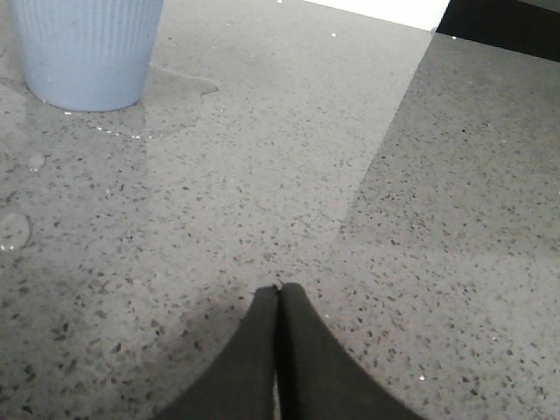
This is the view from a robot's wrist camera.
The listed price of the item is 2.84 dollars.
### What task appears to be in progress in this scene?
The task is not clear, as the gripper is not holding anything that can be plainly seen.

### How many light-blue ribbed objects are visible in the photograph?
One

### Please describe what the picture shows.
The picture shows a speckled grey stone-like surface with a few wet-looking spots, the lower part of a ribbed light-blue container at the upper left, and a dark pointed gripper at the bottom.

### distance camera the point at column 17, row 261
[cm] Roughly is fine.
14 cm

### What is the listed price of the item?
2.84 dollars

